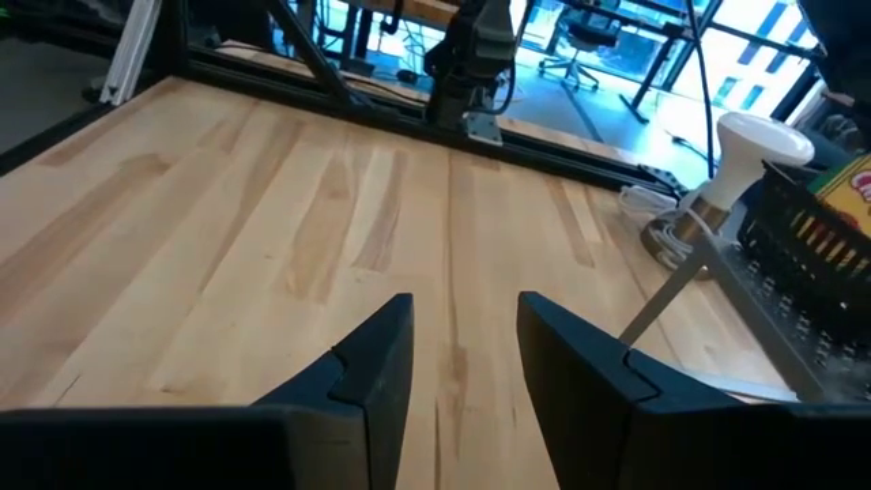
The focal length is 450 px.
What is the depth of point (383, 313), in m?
0.093
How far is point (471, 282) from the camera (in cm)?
41.0
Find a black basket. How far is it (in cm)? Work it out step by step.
Position in the image: (809, 249)
Opposite edges: (785, 294), (842, 222)
Apparent span = sqrt((842 - 785)^2 + (294 - 222)^2) = 92 px
Real span ≈ 4.7 cm
Distance from the camera = focal length * real span / apparent span = 450 * 4.7 / 92 = 23.0 cm
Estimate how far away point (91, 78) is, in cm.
51.1
